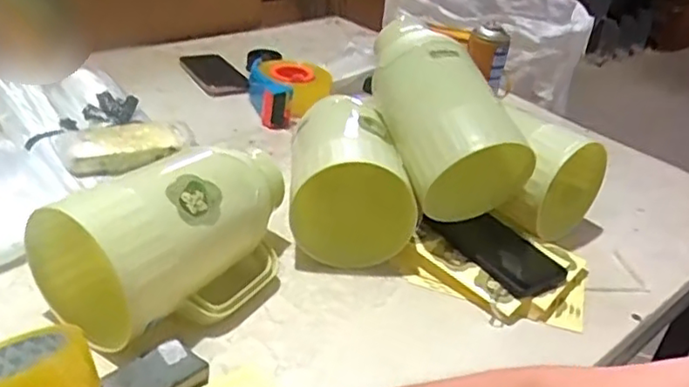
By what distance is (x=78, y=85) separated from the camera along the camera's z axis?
94.8 cm

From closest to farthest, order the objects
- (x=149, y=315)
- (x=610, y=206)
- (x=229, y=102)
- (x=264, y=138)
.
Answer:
(x=149, y=315) → (x=610, y=206) → (x=264, y=138) → (x=229, y=102)

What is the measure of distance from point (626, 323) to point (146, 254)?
0.510 meters

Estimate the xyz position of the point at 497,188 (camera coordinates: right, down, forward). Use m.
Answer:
(0.180, -0.006, 0.756)

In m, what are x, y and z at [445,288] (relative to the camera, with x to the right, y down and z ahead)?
(0.113, 0.106, 0.722)

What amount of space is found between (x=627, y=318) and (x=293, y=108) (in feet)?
1.947

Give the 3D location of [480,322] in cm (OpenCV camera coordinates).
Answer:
(14.4, 13.7, 68.4)

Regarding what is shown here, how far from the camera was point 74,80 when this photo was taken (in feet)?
3.148

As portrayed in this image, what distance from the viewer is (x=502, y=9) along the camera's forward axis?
1.568 meters

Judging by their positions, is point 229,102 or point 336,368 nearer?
point 336,368

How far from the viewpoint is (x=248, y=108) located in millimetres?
1110

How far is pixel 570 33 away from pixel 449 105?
62.4 cm

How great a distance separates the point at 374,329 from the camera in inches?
26.28

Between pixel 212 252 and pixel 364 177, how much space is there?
0.174m

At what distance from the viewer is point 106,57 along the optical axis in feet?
3.831

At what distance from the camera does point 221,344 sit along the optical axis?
2.011 ft

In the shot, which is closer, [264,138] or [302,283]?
[302,283]

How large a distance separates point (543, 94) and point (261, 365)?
0.992m

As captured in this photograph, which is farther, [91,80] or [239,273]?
[91,80]

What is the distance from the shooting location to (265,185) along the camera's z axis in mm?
693

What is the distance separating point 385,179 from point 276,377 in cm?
23.1

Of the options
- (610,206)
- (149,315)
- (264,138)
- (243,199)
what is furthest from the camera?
(264,138)

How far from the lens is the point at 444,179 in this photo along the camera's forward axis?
71.8 cm
